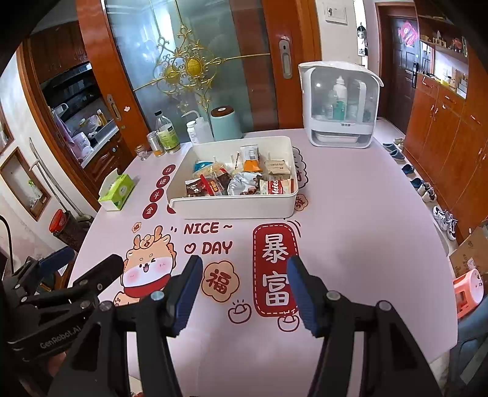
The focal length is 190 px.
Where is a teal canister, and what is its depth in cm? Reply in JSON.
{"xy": [225, 123], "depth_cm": 61.3}
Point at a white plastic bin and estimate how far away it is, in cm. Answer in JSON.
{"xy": [232, 209], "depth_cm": 40.9}
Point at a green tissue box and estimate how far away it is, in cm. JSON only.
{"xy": [117, 190], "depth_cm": 53.7}
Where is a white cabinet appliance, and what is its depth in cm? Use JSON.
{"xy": [340, 105], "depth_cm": 46.3}
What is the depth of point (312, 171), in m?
0.510
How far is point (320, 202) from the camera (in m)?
0.437
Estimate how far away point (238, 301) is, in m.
0.319
